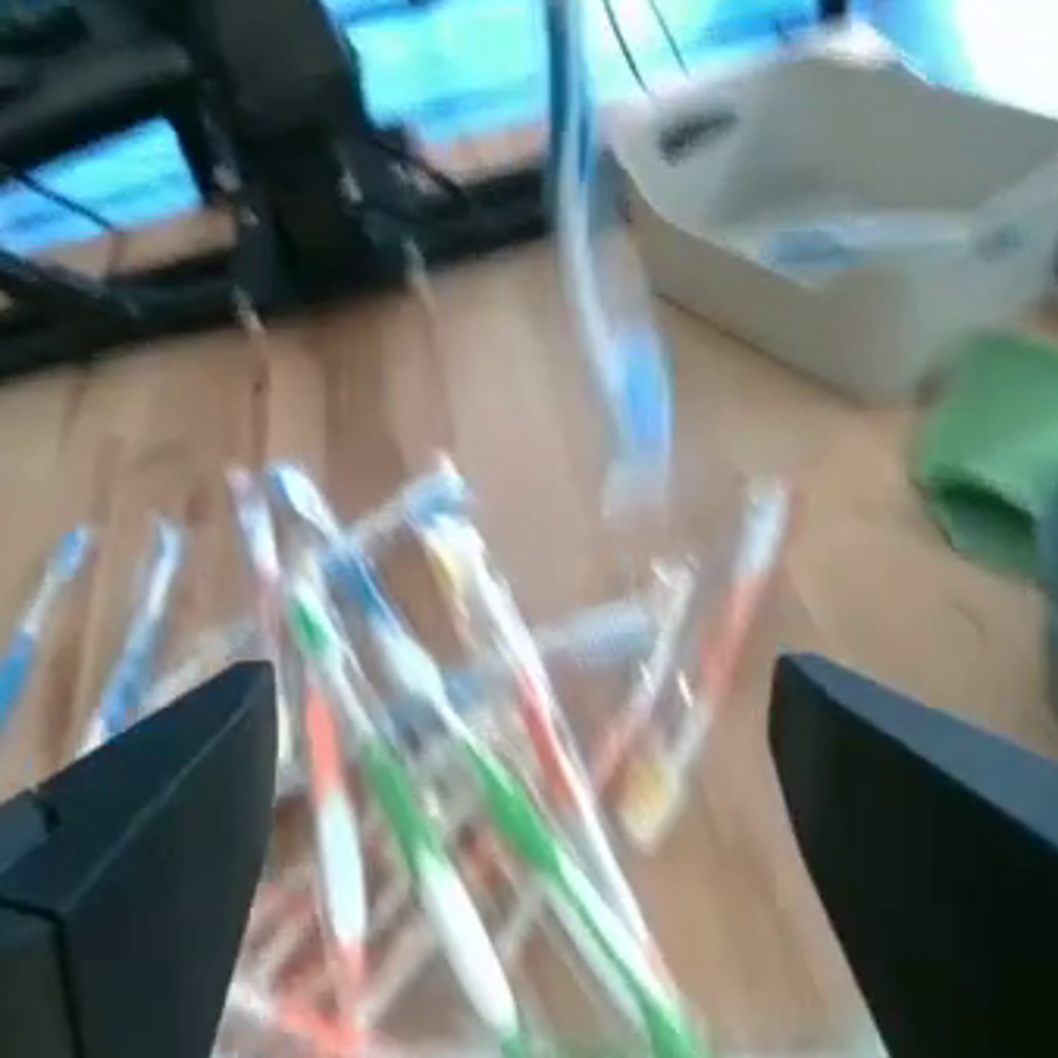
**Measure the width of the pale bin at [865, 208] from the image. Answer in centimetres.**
~23.0cm

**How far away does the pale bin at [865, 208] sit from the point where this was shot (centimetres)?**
~55.8cm

